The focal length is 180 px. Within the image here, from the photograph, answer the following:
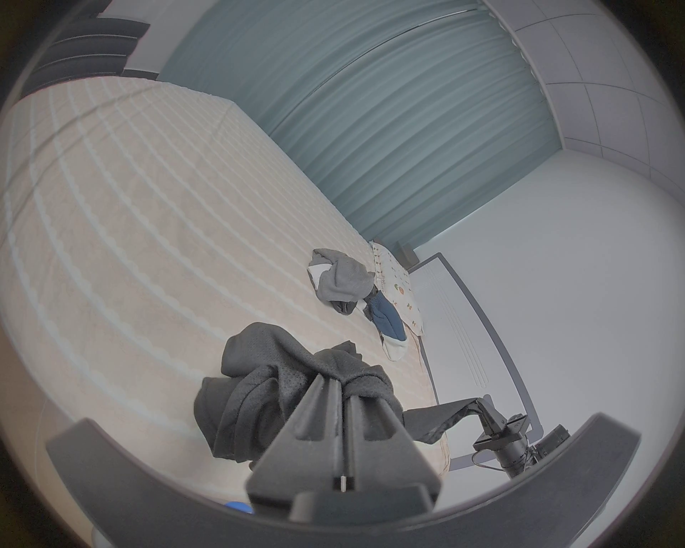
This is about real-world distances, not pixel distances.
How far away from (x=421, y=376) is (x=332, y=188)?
4.999ft

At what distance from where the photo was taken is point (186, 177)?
13.20 inches

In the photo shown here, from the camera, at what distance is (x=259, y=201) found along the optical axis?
1.816 ft

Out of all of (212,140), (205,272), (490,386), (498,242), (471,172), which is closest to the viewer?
(205,272)

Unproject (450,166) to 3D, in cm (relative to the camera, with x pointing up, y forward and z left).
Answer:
(94.5, 134.1, -95.5)

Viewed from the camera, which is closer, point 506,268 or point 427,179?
point 506,268

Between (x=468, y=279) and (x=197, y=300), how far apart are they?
1456 mm

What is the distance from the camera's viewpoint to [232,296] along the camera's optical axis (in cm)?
31.6

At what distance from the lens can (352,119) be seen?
1181 mm

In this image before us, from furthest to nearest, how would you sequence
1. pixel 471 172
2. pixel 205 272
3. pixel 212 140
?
pixel 471 172 → pixel 212 140 → pixel 205 272

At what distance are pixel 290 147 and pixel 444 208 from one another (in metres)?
1.485

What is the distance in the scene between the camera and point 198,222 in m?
0.323

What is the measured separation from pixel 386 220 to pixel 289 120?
1.214 metres

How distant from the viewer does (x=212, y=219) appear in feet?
1.168

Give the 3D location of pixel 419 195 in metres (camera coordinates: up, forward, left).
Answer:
(0.706, 1.521, -0.704)

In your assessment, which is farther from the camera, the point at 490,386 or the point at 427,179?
the point at 427,179

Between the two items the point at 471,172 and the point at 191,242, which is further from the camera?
the point at 471,172

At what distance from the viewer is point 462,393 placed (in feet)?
2.353

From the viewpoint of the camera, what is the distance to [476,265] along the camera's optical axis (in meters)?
1.190

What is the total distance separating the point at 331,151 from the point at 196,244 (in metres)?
1.410

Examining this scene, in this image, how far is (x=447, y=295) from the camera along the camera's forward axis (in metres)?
1.184

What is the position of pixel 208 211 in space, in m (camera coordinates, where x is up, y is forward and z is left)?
(0.142, 0.356, 0.306)

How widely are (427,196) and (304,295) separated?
1.559 meters
